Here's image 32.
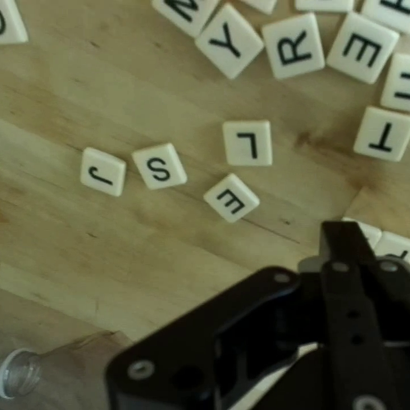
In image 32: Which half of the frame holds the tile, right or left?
Right
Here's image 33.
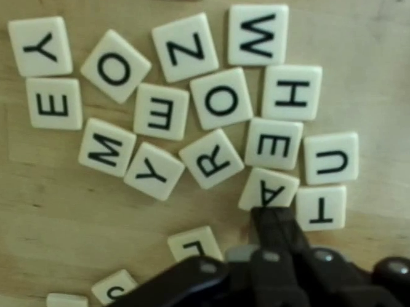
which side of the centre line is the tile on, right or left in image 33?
Left
